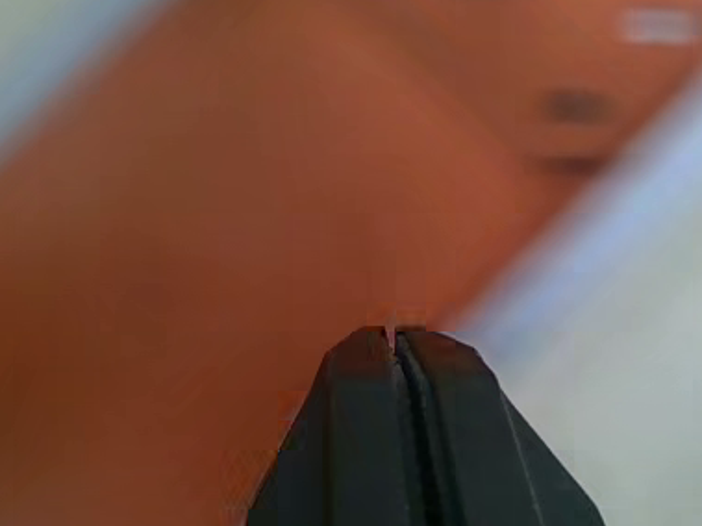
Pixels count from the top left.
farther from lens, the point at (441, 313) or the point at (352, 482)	The point at (441, 313).
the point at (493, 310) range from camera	11.0 centimetres.
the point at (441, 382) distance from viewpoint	7.4 centimetres.
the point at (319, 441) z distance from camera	6.8 centimetres.
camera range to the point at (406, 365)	8.1 centimetres.
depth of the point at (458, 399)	7.2 centimetres.
